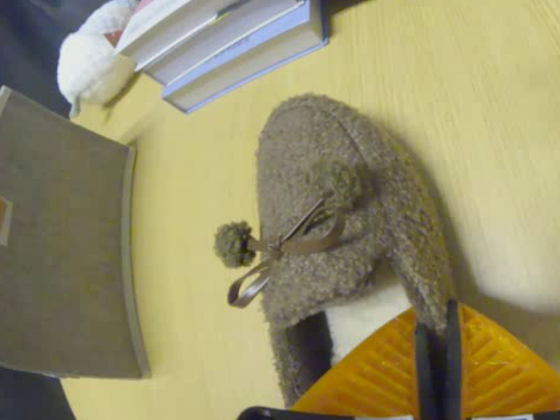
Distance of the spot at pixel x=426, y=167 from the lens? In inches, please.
8.3
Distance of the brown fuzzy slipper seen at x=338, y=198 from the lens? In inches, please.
6.6
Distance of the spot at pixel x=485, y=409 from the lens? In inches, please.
3.0
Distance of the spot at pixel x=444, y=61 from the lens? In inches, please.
8.6
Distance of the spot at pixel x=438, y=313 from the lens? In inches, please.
5.0
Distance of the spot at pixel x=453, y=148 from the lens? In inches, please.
7.9
